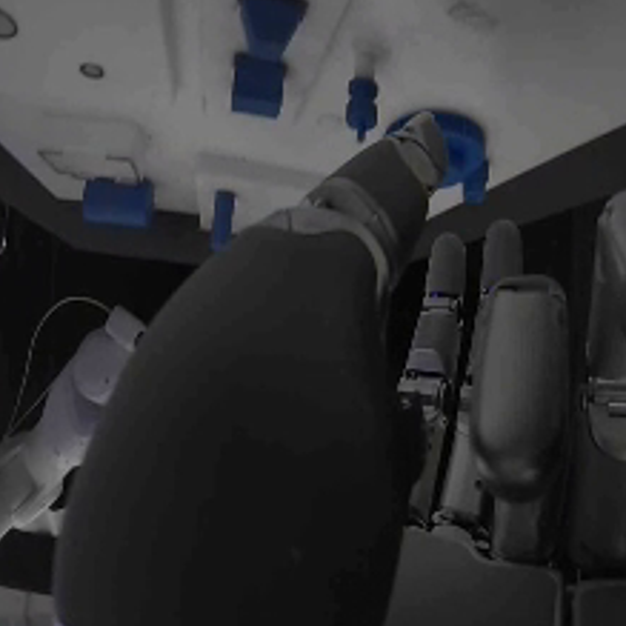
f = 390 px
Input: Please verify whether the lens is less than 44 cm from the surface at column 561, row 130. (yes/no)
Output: Yes
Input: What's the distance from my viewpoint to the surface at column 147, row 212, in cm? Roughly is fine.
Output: 34
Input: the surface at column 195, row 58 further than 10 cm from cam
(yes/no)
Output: Yes
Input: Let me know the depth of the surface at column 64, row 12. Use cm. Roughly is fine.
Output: 12
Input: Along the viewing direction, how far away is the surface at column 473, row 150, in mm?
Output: 201
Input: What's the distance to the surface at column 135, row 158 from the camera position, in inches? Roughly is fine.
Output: 10
